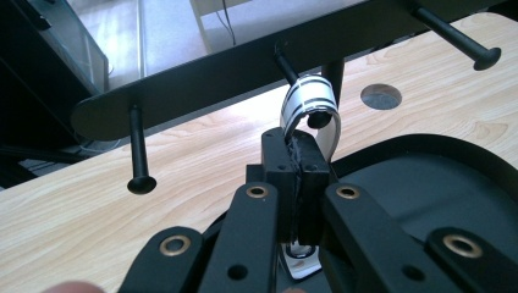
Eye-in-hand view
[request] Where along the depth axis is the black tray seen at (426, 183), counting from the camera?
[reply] 25.5 cm
